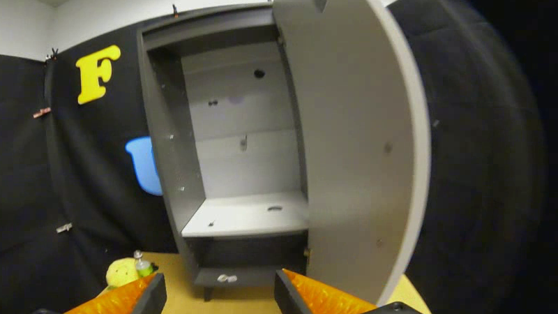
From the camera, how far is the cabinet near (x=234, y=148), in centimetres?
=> 76.7 cm
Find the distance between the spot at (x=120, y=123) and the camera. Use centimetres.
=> 82.4 cm
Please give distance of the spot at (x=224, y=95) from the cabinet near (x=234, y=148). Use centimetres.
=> 21.5 cm
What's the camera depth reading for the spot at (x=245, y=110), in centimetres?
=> 74.9 cm
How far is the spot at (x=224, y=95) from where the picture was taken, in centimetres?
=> 73.8 cm
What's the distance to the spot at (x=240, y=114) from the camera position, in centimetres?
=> 75.0 cm
